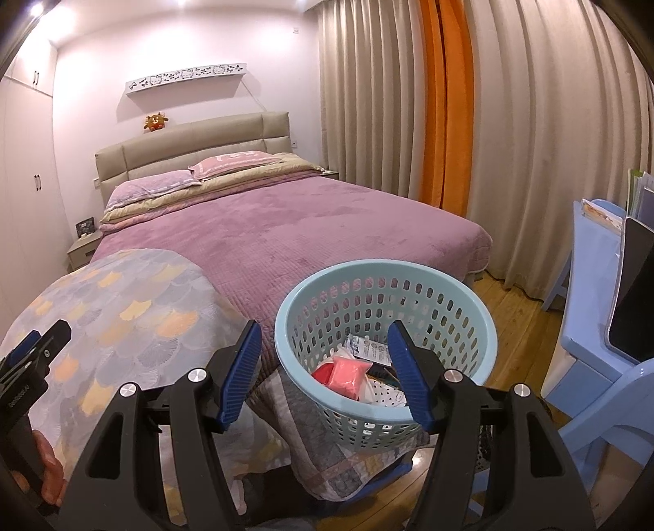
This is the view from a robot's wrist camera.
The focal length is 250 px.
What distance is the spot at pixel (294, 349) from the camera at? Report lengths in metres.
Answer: I'd estimate 0.281 metres.
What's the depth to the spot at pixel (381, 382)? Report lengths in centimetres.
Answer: Roughly 32.4 centimetres.
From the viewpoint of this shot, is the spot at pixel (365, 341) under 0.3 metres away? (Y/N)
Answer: N.
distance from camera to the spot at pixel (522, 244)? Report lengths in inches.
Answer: It's roughly 47.2 inches from the lens.
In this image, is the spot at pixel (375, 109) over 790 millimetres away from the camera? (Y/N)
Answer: Y.
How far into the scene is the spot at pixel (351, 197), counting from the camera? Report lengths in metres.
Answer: 1.313 metres or so.
